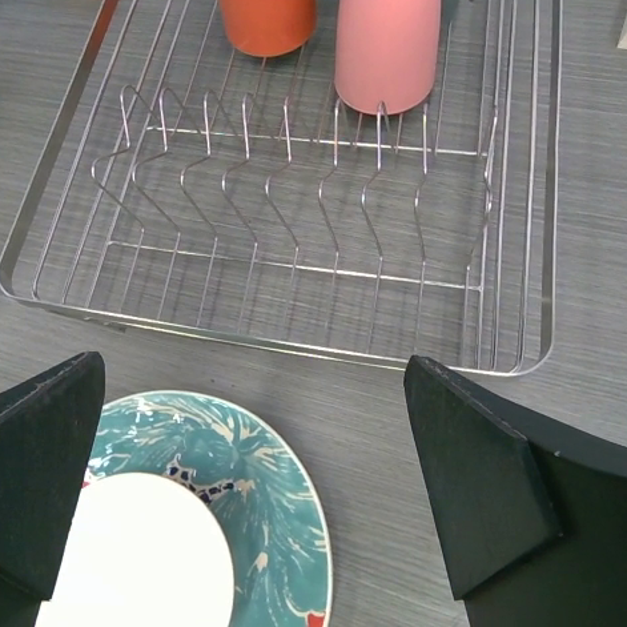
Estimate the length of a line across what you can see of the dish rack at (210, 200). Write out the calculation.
True size: about 36.7 cm
Opposite edges: (38, 168), (557, 182)
Apparent size = sqrt((557 - 38)^2 + (182 - 168)^2) = 519 px
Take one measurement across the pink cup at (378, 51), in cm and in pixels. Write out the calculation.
True size: about 7.1 cm
Opposite edges: (337, 51), (437, 51)
Apparent size = 437 - 337 = 100 px
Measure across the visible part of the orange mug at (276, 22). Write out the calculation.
True size: about 7.7 cm
Opposite edges: (224, 22), (316, 22)
Apparent size = 316 - 224 = 92 px
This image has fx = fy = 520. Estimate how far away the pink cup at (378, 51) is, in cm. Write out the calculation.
Distance = focal length * true size / apparent size = 520 * 7.1 / 100 = 36.9 cm
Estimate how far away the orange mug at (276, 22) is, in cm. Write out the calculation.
Distance = focal length * true size / apparent size = 520 * 7.7 / 92 = 43.5 cm
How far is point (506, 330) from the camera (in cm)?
36.2
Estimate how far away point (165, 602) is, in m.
0.27
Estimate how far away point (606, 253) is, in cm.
37.1
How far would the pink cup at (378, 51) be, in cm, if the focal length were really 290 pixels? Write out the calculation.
Distance = focal length * true size / apparent size = 290 * 7.1 / 100 = 20.6 cm
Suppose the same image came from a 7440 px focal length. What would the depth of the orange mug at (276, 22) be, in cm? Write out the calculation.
Distance = focal length * true size / apparent size = 7440 * 7.7 / 92 = 622.7 cm
